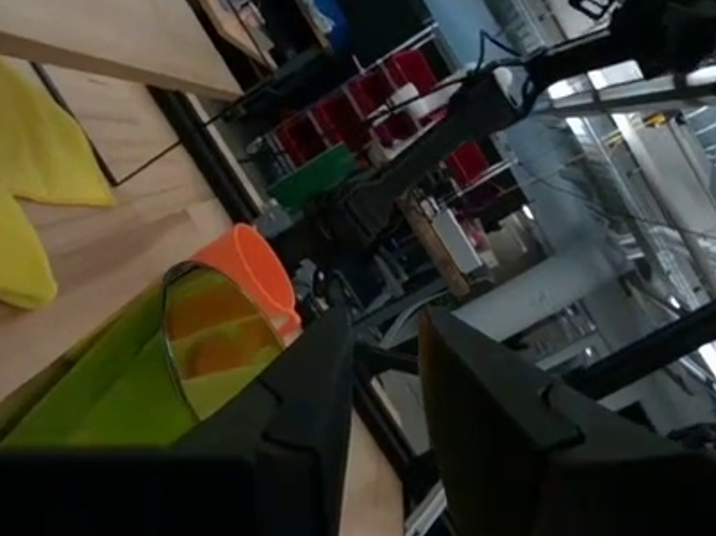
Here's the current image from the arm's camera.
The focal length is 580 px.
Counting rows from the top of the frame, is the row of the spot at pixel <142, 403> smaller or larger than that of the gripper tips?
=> larger
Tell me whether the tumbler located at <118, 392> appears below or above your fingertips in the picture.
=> below
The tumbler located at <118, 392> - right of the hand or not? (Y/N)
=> N
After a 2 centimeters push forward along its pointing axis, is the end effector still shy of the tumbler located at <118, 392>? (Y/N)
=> Y
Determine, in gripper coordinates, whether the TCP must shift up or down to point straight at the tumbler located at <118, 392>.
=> down
